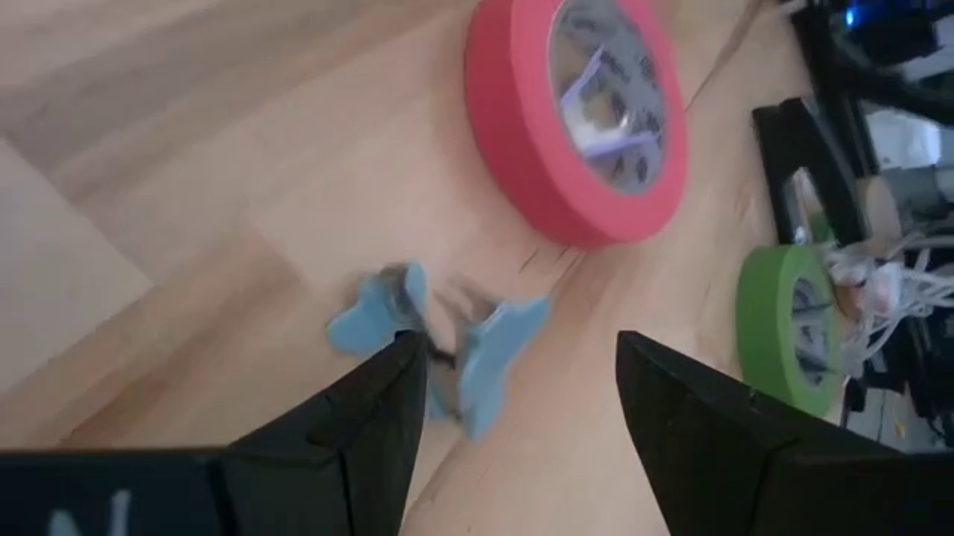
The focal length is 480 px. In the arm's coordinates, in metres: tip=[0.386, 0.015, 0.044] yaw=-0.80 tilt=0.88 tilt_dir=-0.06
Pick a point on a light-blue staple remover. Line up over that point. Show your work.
Light-blue staple remover: at (440, 350)
Where the gripper would land: (499, 356)
Gap right in the image ~ 0.003 m
Gap up in the image ~ 0.001 m
Image right, in the arm's axes = (cos(yaw), sin(yaw)) = (cos(-0.80), sin(-0.80)) = (0.697, -0.717)
Image up, in the arm's axes = (-sin(yaw), cos(yaw)) = (0.717, 0.697)
Move = gap right * image right + gap up * image up = 0.003 * (0.697, -0.717) + 0.001 * (0.717, 0.697) = (0.003, -0.001) m
Target = tip + move = (0.386, 0.015) + (0.003, -0.001) = (0.389, 0.014) m
Distance to move = sqrt(0.003**2 + (-0.001)**2) = 0.003 m
Lined up before the move (within 0.02 m)? 0.003 < 0.02, so yes
